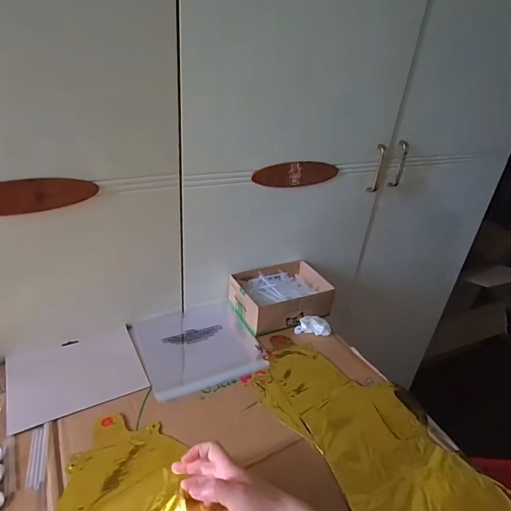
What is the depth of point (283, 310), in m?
0.742
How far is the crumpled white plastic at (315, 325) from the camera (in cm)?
73.7
